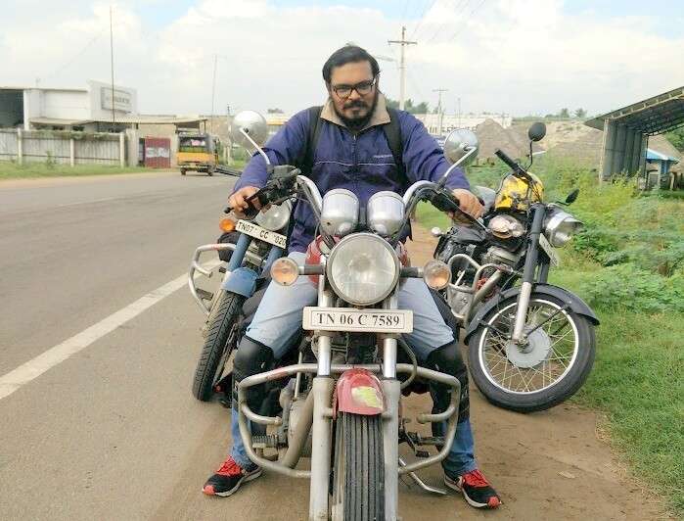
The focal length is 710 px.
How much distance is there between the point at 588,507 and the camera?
3182mm

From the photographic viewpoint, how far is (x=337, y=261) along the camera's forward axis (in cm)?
241

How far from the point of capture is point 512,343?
4.48m

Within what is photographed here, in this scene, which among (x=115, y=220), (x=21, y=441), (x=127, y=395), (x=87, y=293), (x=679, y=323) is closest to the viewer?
(x=21, y=441)

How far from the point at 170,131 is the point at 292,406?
190 ft

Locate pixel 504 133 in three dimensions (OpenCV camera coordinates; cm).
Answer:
(602, -470, 2625)

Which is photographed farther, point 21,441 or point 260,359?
point 21,441

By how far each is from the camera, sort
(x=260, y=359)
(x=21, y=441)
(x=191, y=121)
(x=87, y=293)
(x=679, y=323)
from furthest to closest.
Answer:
(x=191, y=121) > (x=87, y=293) > (x=679, y=323) > (x=21, y=441) > (x=260, y=359)

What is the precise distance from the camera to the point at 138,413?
4027mm

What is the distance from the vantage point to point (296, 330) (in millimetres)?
2980

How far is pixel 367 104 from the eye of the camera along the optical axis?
10.7 feet

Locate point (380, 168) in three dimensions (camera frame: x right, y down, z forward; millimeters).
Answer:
(182, -436, 3377)

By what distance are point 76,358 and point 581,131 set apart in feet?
105

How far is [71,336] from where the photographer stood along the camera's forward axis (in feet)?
17.8

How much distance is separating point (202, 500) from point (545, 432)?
6.66ft

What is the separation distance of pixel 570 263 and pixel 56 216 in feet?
30.9

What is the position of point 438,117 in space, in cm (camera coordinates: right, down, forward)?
(757, -1120, 5534)

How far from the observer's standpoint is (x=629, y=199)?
1348cm

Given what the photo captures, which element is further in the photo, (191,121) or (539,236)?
(191,121)

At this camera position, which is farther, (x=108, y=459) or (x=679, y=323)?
(x=679, y=323)

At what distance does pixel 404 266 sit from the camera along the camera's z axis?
8.87ft

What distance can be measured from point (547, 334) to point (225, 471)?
2268mm

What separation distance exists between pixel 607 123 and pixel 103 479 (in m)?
23.3
